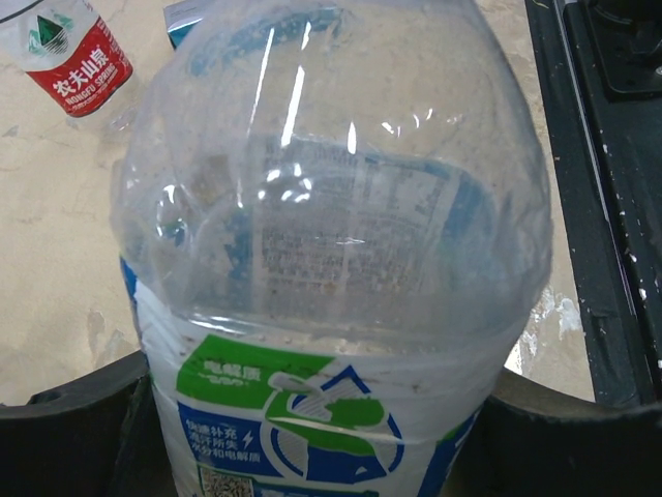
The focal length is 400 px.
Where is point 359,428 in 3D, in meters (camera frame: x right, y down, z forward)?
(0.003, 0.025, 0.058)

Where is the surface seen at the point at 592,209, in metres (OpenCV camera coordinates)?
(0.176, -0.029, 0.276)

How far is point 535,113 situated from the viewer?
0.32 m

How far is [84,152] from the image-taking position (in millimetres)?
387

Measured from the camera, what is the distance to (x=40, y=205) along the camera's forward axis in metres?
0.36

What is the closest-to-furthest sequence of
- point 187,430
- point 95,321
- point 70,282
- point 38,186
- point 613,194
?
point 187,430 < point 613,194 < point 95,321 < point 70,282 < point 38,186

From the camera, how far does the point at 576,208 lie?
278mm

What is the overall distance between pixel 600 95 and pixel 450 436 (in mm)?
349

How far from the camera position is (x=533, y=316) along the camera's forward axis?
248 mm

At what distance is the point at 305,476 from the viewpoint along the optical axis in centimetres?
6.2

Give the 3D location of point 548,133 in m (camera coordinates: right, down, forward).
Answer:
(0.165, -0.093, 0.312)

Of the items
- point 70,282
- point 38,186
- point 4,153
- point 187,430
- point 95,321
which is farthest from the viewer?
point 4,153

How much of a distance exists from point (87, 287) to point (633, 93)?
1.463ft

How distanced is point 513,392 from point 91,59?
0.39 metres

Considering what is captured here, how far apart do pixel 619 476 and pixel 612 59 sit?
37.9cm

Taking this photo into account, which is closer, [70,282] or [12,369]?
[12,369]

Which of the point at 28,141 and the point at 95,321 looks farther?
the point at 28,141

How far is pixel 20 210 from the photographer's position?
14.31 inches

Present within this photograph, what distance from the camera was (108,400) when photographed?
7.1 cm

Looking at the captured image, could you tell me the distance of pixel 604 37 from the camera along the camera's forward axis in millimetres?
334

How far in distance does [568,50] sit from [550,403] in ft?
1.27

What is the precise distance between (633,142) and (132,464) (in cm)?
35.2

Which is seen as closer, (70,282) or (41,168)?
(70,282)
